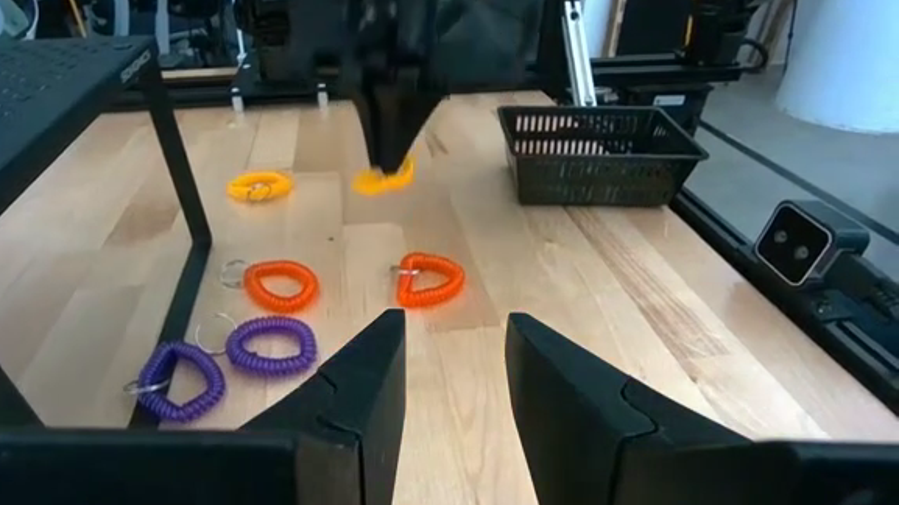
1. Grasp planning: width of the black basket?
15.1 centimeters
